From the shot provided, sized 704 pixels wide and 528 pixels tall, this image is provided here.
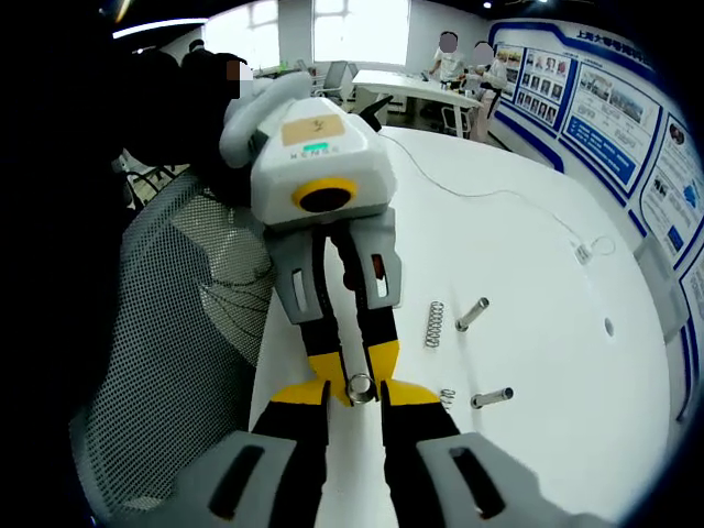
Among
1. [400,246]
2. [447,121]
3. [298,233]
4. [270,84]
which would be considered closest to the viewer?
[270,84]

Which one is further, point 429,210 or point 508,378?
point 429,210

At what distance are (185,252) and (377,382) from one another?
23.2 centimetres

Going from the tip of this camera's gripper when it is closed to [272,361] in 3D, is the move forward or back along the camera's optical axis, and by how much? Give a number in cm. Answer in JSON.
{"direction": "forward", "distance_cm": 9.3}

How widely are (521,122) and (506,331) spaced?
362.4cm

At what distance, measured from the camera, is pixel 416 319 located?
25.3 centimetres

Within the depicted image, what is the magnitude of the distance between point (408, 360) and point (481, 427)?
0.378 ft

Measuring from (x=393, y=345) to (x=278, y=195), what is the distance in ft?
0.357

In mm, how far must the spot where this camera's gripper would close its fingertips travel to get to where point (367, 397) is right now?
22

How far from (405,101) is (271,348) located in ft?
14.246

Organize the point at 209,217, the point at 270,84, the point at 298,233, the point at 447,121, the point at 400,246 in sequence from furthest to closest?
1. the point at 447,121
2. the point at 400,246
3. the point at 209,217
4. the point at 298,233
5. the point at 270,84

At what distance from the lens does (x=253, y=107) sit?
0.250 ft

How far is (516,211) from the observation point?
399mm

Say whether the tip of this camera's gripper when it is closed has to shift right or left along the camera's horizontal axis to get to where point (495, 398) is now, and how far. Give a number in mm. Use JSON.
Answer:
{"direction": "right", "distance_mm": 121}

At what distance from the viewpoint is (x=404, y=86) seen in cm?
147.4

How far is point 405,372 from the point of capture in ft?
0.712

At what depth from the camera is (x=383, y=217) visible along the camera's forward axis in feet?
0.461

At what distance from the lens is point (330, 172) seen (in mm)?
83

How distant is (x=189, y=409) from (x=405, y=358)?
0.751 feet

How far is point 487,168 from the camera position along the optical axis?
19.96 inches

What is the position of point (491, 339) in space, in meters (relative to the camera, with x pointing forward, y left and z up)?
(0.238, -0.162, -0.082)

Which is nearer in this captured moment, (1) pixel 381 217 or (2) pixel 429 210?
(1) pixel 381 217

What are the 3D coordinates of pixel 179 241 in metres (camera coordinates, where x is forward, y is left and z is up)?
(0.198, 0.192, 0.033)

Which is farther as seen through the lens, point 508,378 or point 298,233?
point 508,378

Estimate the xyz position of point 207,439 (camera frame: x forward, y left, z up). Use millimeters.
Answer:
(151, 151, -170)

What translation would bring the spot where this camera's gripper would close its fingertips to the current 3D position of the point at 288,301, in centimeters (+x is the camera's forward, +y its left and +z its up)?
(1.2, 4.5, 4.3)

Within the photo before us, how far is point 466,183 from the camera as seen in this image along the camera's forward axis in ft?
1.458
